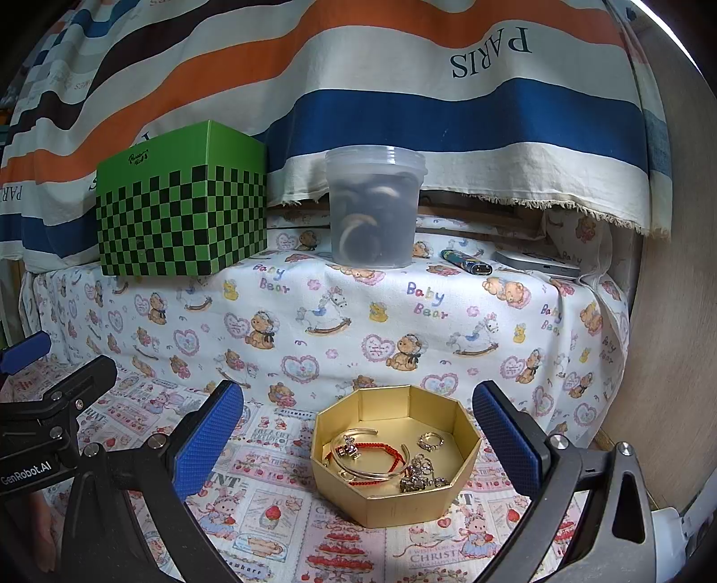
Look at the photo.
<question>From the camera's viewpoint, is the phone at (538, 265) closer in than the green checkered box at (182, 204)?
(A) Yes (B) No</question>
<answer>B</answer>
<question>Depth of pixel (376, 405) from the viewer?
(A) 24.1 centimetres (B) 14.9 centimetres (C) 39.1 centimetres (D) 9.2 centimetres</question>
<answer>A</answer>
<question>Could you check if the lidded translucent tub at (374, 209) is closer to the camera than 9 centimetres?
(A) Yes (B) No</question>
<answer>B</answer>
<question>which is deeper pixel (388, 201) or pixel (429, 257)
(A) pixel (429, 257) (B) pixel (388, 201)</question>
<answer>A</answer>
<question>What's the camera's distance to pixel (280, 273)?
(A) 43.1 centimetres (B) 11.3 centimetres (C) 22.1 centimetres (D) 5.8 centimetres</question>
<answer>C</answer>
